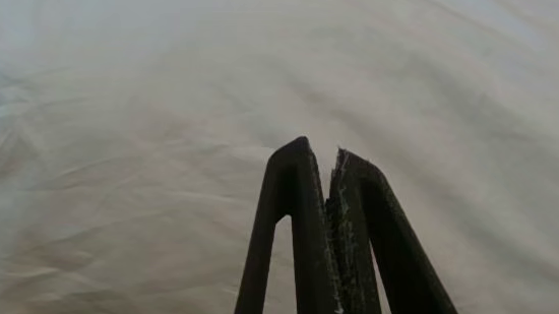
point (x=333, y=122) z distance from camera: 38.0 cm.
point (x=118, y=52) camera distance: 38.5 cm.
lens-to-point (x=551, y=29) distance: 41.4 cm.
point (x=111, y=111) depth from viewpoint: 37.5 cm.
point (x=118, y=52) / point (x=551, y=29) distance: 26.4 cm.
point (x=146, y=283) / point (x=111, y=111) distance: 10.3 cm.
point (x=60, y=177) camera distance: 37.6 cm.
